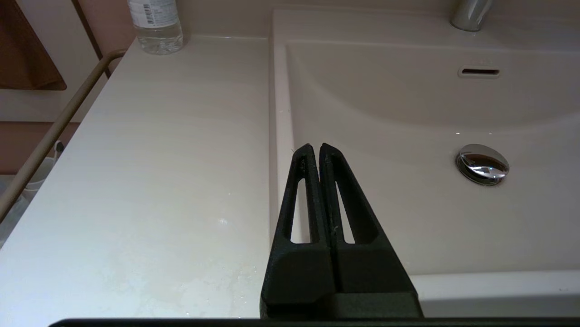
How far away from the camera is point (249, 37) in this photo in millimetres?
524

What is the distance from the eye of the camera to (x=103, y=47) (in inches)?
21.66

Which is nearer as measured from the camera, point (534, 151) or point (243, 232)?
point (243, 232)

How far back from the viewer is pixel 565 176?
16.63 inches

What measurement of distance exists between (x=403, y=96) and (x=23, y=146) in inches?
33.56

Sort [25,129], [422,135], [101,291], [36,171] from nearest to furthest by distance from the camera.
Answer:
1. [101,291]
2. [36,171]
3. [422,135]
4. [25,129]

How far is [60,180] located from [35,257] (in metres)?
0.083

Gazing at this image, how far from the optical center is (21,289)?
227mm

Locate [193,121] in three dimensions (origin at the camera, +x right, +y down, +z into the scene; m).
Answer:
(-0.121, -0.060, 0.370)

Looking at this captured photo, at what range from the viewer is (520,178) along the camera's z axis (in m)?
0.427

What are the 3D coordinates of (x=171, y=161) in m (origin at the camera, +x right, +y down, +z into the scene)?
(-0.129, -0.008, 0.323)

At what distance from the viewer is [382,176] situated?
0.410 meters

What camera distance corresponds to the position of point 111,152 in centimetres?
32.5

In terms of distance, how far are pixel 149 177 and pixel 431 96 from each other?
16.32 inches

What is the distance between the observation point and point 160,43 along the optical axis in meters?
0.458

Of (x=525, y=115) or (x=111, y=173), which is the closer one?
(x=111, y=173)

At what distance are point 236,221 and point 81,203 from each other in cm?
15.0

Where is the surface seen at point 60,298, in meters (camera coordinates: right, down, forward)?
(-0.175, 0.099, 0.224)

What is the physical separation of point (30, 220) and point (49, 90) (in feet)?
1.590

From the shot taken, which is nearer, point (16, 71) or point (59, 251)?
point (59, 251)

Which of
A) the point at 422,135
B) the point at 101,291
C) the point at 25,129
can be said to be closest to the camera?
the point at 101,291

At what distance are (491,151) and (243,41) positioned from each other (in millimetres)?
440

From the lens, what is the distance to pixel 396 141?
1.516 feet
